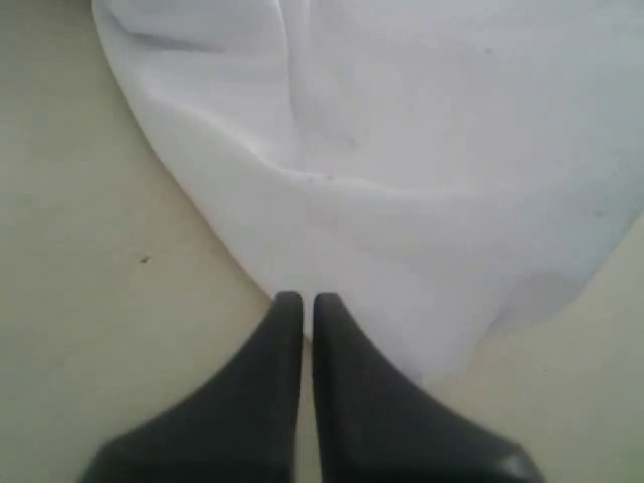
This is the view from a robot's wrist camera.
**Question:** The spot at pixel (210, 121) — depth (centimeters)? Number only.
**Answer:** 23.5

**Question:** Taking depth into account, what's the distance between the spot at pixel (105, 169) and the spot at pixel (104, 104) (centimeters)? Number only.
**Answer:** 3.4

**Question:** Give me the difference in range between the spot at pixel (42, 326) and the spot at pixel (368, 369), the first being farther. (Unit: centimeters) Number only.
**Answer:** 9.9

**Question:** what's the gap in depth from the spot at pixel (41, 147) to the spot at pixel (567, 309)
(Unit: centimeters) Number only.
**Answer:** 15.0

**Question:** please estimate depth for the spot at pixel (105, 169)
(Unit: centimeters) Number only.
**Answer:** 21.7

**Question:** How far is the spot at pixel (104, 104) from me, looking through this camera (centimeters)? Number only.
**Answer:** 23.0

